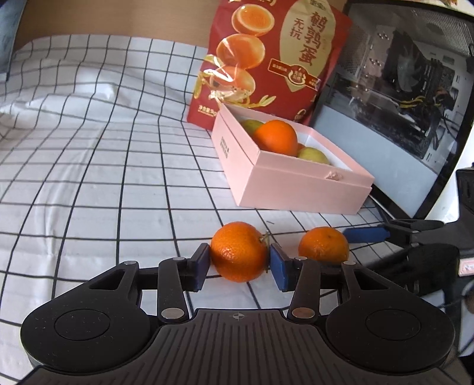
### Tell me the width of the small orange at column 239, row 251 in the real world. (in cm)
3.5 centimeters

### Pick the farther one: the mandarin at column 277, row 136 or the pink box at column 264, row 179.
The mandarin

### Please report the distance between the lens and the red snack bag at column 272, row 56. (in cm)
34.6 centimeters

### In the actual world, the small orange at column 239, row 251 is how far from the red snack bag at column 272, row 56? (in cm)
36.7 centimeters

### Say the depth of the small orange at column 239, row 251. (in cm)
12.9 centimeters

